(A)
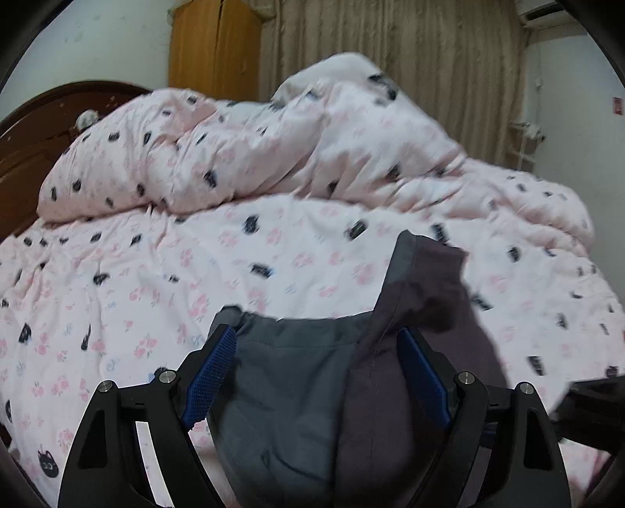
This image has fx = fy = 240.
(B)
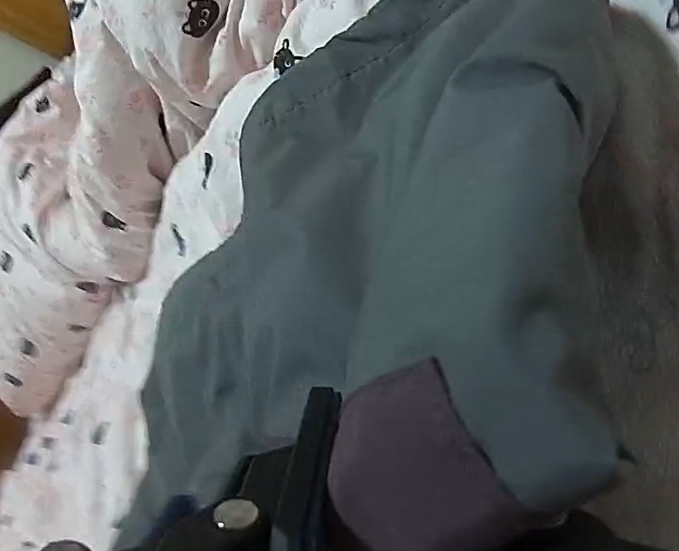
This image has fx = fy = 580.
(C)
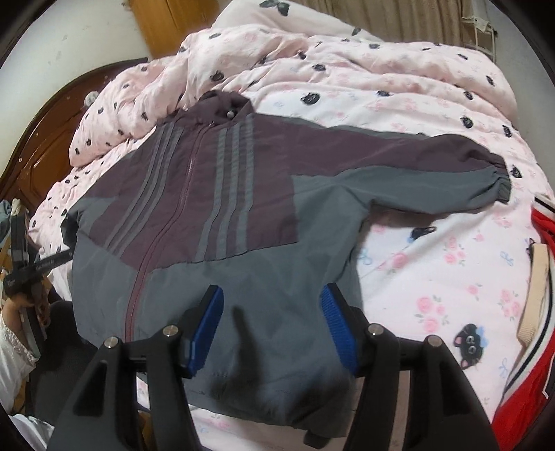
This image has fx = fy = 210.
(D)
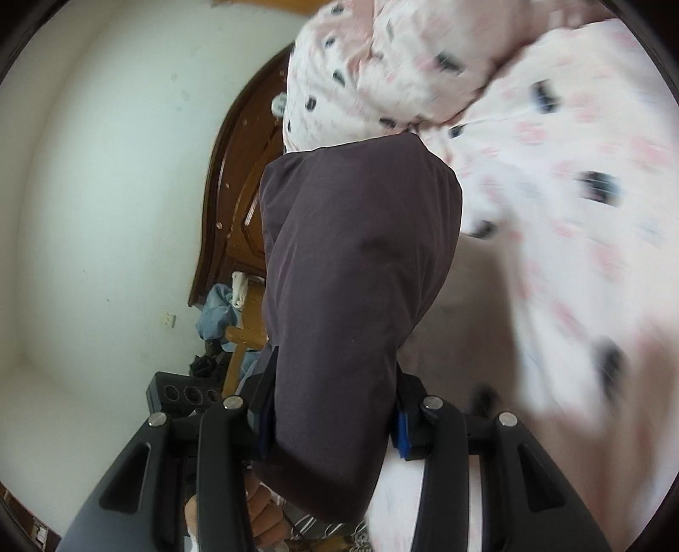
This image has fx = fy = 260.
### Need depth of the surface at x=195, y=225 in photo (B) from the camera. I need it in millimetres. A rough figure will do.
The depth is 513 mm.

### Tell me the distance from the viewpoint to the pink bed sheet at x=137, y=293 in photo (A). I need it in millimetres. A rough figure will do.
Roughly 240 mm.

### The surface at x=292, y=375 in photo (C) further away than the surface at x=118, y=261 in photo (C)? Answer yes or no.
No

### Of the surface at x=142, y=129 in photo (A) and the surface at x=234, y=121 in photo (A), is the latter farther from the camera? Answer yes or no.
Yes

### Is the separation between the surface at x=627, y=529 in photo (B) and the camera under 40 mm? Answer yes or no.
No

